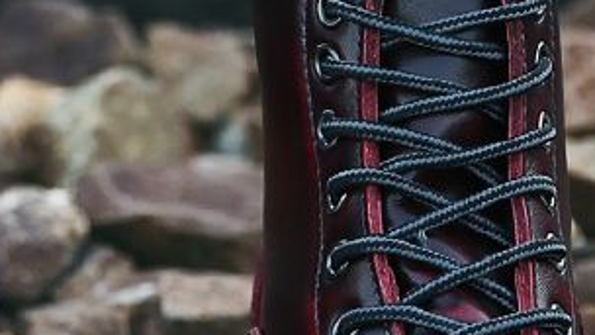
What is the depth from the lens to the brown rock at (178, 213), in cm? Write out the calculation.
Opposite edges: (74, 198), (260, 205)
Actual span across the view: about 23.0 cm
Apparent span = sqrt((260 - 74)^2 + (205 - 198)^2) = 186 px
Focal length: about 2140 px
Distance = focal length * actual span / apparent span = 2140 * 23.0 / 186 = 264.6 cm
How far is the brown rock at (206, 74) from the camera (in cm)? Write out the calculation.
Opposite edges: (146, 64), (255, 64)
Actual span across the view: about 15.8 cm
Apparent span = 255 - 146 = 109 px
Distance = focal length * actual span / apparent span = 2140 * 15.8 / 109 = 310.2 cm
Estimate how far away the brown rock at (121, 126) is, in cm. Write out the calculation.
Opposite edges: (53, 145), (186, 118)
Actual span across the view: about 18.7 cm
Apparent span = sqrt((186 - 53)^2 + (145 - 118)^2) = 136 px
Distance = focal length * actual span / apparent span = 2140 * 18.7 / 136 = 294.2 cm
